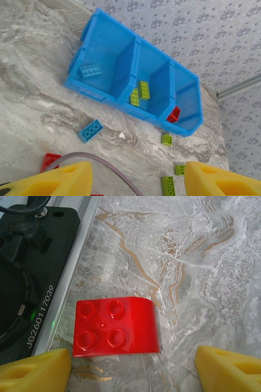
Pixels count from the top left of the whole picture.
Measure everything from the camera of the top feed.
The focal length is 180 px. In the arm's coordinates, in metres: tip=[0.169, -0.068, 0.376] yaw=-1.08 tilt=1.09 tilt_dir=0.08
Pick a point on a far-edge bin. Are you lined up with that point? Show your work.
Far-edge bin: pixel (97, 90)
Going straight down, the gripper lands at: (27, 192)
Offset right in the picture ≈ 0.095 m
Offset up in the picture ≈ 0.245 m
Picture right, in the arm's axes = (cos(yaw), sin(yaw)) = (cos(-1.08), sin(-1.08)) = (0.471, -0.882)
Picture up, in the arm's axes = (-sin(yaw), cos(yaw)) = (0.882, 0.471)
Move = offset right · picture right + offset up · picture up = 0.095 · (0.471, -0.882) + 0.245 · (0.882, 0.471) = (0.261, 0.032) m
Target = tip + move = (0.169, -0.068) + (0.261, 0.032) = (0.430, -0.036) m
Length of the move = √(0.261² + 0.032²) = 0.263 m
Lined up (within 0.02 m)? 0.263 ≥ 0.02, so no
